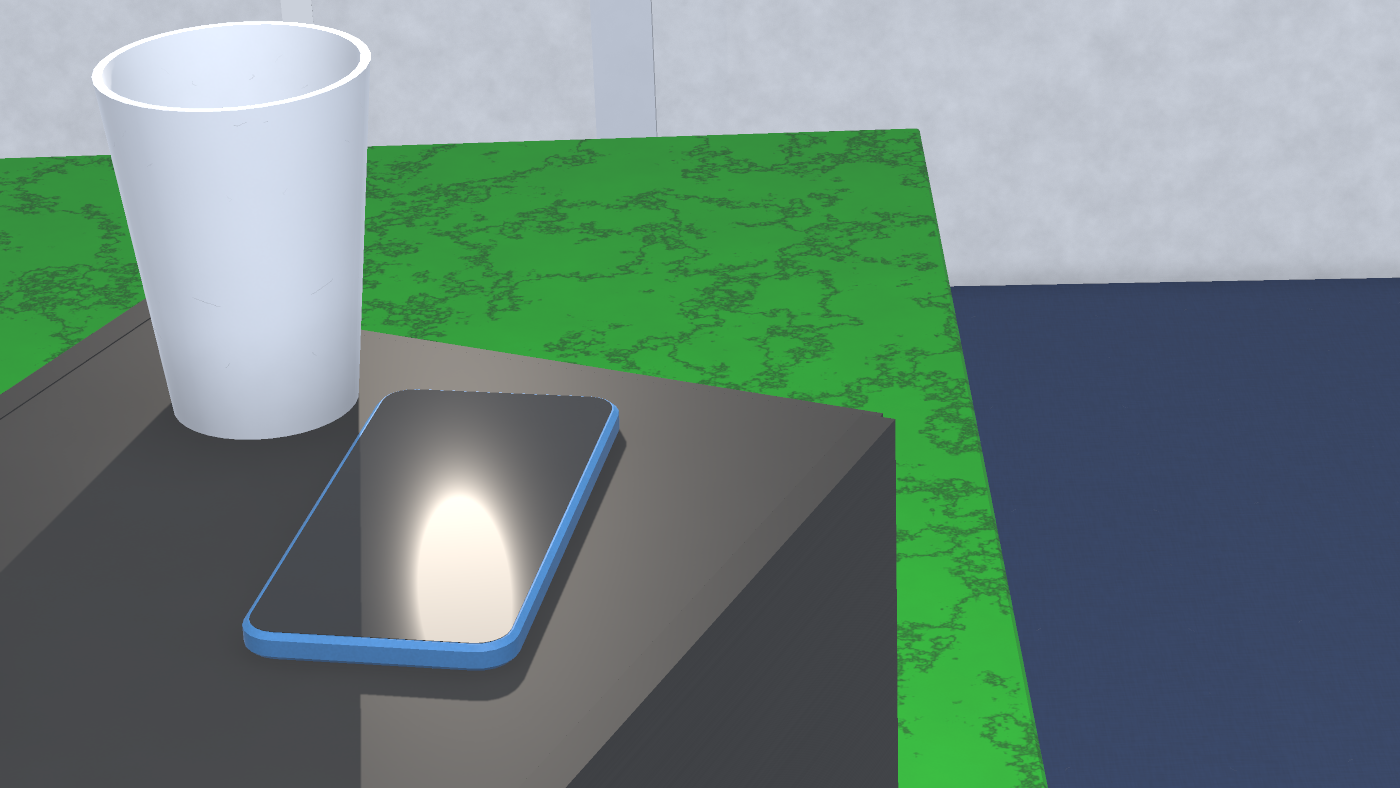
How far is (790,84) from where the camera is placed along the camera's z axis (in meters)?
4.152

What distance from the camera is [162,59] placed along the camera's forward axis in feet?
3.159

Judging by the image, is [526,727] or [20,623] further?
[20,623]

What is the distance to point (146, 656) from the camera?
83.4 centimetres

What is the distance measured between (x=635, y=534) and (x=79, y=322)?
3.440 feet

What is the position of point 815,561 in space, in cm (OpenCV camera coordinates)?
(3.4, 4.9, 90.6)

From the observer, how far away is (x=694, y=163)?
2082 mm

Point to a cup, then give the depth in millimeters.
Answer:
[246,216], 915 millimeters

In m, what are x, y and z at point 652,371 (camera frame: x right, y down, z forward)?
(-0.027, -0.013, 1.778)

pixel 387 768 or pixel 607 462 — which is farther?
pixel 607 462

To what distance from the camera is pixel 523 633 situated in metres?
0.830

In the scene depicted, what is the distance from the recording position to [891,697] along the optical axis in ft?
3.243

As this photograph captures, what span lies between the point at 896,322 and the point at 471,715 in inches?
41.41

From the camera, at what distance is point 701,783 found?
0.849 m

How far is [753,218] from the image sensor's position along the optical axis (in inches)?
78.26

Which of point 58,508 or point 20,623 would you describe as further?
point 58,508

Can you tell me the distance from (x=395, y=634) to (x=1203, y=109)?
3.441 metres

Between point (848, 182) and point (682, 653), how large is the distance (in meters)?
1.238
